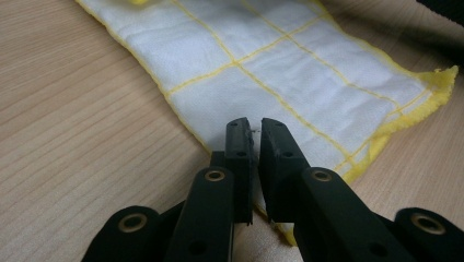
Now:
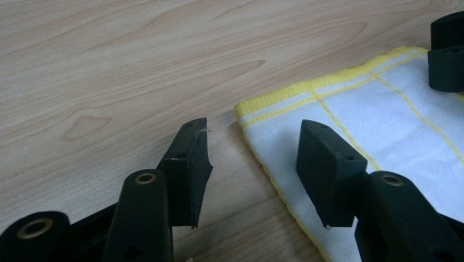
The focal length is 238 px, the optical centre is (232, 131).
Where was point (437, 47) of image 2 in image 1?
out of view
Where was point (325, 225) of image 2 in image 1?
on the gripper
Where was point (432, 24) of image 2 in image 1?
out of view
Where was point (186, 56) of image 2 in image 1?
out of view
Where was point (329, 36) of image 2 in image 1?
out of view
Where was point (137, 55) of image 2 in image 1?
out of view
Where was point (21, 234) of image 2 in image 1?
on the gripper
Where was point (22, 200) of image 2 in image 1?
out of view
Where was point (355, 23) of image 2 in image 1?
out of view
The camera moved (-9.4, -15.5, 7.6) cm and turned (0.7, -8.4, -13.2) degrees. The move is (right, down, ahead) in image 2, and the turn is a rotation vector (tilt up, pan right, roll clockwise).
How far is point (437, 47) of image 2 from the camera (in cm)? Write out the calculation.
Match in image 1: out of view, so can't triangulate
Depth ≈ 15.5 cm
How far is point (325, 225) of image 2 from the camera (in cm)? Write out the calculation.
Match in image 1: it moves with the camera, so can't triangulate
Depth ≈ 7.4 cm
